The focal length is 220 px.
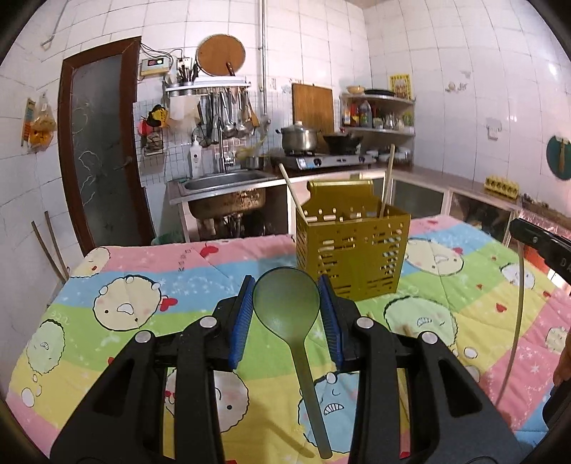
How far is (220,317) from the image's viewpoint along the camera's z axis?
8.2 centimetres

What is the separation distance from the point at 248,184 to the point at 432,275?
89.8cm

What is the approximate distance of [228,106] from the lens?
1.309 metres

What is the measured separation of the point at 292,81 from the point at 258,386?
191.1 cm

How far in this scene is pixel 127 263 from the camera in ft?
1.235

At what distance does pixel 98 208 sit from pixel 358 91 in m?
2.341

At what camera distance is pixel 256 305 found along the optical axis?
11.2 cm

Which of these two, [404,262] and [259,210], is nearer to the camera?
[404,262]

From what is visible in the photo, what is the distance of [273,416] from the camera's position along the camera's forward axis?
0.500ft

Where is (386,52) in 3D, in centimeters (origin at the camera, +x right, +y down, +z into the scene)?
(107.4, -186.7, 161.0)

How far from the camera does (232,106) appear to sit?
1.339 m

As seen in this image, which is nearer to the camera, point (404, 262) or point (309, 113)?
point (404, 262)

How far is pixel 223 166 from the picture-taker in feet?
4.708

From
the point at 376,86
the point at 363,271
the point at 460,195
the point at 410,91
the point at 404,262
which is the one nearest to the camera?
the point at 363,271

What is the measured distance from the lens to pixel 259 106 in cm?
146.0

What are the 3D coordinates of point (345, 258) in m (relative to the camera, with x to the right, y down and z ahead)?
(0.077, 0.040, 0.273)

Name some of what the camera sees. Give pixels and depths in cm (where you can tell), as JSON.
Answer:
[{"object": "yellow perforated utensil holder", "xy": [352, 250], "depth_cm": 27.0}, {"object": "cartoon-print quilt", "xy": [118, 310], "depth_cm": 25.8}, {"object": "pot", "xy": [298, 137], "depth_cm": 131.8}, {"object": "steel sink", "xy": [221, 182]}, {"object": "green translucent plastic ladle", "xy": [287, 306], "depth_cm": 11.0}]

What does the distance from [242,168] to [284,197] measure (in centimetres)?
47.5
